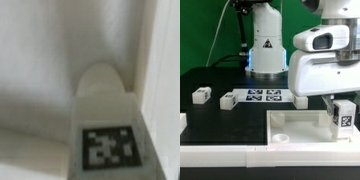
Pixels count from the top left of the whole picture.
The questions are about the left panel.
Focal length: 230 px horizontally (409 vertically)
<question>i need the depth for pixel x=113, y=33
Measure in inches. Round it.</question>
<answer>About 6 inches from the camera.</answer>
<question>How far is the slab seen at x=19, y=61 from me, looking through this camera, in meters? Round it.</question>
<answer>0.15 meters.</answer>
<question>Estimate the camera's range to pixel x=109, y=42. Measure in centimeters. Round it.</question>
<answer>Somewhere near 15 centimeters.</answer>
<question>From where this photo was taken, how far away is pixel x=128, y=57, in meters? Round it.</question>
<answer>Close to 0.15 meters.</answer>
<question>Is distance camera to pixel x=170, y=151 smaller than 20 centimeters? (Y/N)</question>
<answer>Y</answer>
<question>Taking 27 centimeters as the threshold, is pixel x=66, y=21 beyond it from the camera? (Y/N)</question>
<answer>N</answer>
